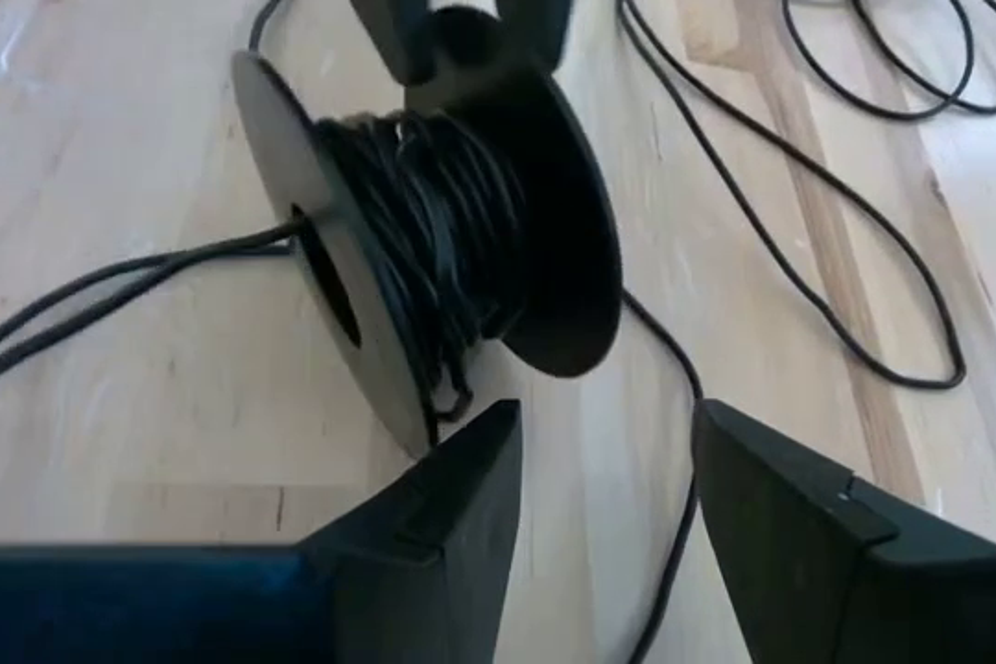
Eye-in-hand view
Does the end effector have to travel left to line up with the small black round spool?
Yes.
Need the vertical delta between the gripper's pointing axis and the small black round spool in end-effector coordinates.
Up by 58 millimetres.
